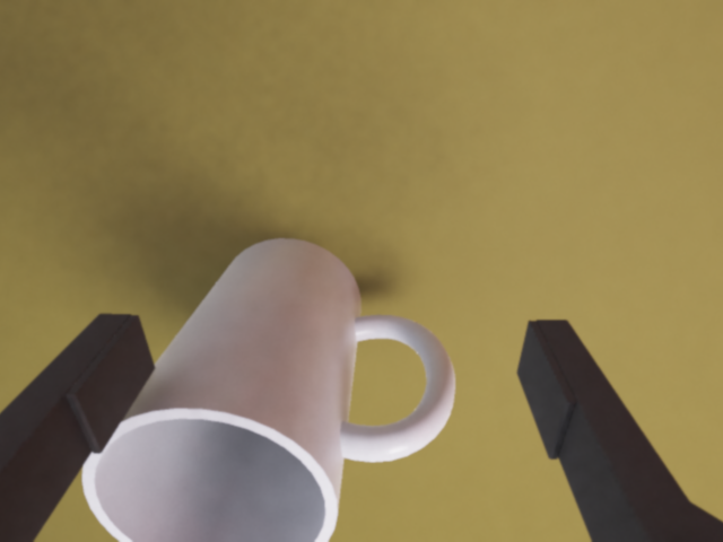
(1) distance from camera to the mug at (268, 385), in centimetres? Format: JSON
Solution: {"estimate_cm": 12}
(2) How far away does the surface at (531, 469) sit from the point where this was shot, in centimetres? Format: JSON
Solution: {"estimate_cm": 25}
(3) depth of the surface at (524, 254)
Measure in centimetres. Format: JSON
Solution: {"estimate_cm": 20}
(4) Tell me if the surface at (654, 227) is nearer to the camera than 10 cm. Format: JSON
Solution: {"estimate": false}
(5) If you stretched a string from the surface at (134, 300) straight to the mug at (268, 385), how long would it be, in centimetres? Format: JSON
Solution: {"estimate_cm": 13}
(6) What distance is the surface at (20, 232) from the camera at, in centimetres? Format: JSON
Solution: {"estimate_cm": 21}
